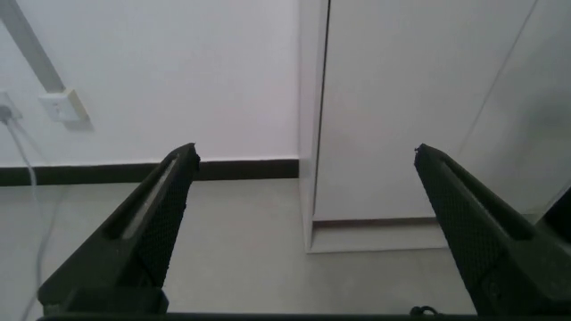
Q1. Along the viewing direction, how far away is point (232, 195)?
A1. 71.1 cm

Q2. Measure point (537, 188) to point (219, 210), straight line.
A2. 61.9 cm

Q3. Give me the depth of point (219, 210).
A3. 68.3 cm

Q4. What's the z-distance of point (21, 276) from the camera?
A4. 58.8 cm

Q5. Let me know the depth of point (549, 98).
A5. 37.4 cm

